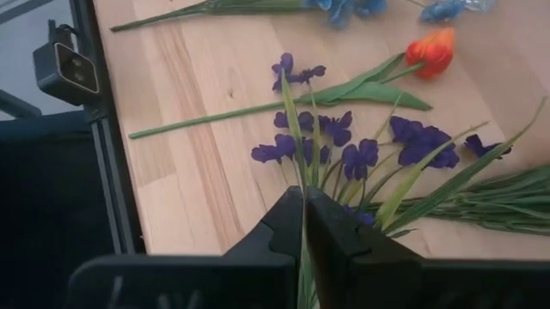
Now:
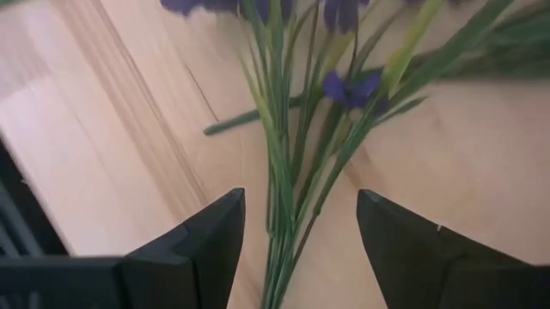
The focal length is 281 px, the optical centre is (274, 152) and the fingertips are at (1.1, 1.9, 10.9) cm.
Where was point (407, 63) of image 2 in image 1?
[399, 203]
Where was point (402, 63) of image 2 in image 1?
[396, 203]
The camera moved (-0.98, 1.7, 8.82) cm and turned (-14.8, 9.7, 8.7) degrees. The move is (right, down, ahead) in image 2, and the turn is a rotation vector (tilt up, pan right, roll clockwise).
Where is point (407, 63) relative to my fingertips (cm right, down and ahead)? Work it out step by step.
Match in image 1: (399, 203)
Lens distortion: small
With the camera's turn undone = (399, 203) rotated by (14.8, -9.7, -8.7) degrees = (345, 114)
Disparity in x = 345 - 407 = -62 px
Pixels from centre = 345 - 274 = 71 px
Depth = (focal length × move right - pixels from centre × move ahead) / disparity = (281 × (-0.98) - 71 × 8.82) / (-62) = (-275.38 - 626.22) / (-62) = -901.6 / (-62) = 14.5 cm
Right of the camera ≈ 7.0 cm
Down from the camera ≈ -4.7 cm
Offset = (right, down, depth) - fingertips = (7.0, -4.7, 14.5) - (1.1, 1.9, 10.9) = (5.9, -6.6, 3.6) cm
Between the fingers? no
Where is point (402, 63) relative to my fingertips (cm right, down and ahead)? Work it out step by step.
Match in image 1: (396, 203)
Lens distortion: small
With the camera's turn undone = (396, 203) rotated by (14.8, -9.7, -8.7) degrees = (343, 115)
Disparity in x = 343 - 402 = -59 px
Pixels from centre = 343 - 274 = 69 px
Depth = (focal length × move right - pixels from centre × move ahead) / disparity = (281 × (-0.98) - 69 × 8.82) / (-59) = (-275.38 - 608.58) / (-59) = -883.96 / (-59) = 15.0 cm
Right of the camera = (x - centre x) × depth / focal length = (402 - 274) × 15.0 / 281 = 6.8 cm
Down from the camera = (y - centre y) × depth / focal length = (63 - 152) × 15.0 / 281 = -4.8 cm
Offset = (right, down, depth) - fingertips = (6.8, -4.8, 15.0) - (1.1, 1.9, 10.9) = (5.7, -6.7, 4.1) cm
Between the fingers? no
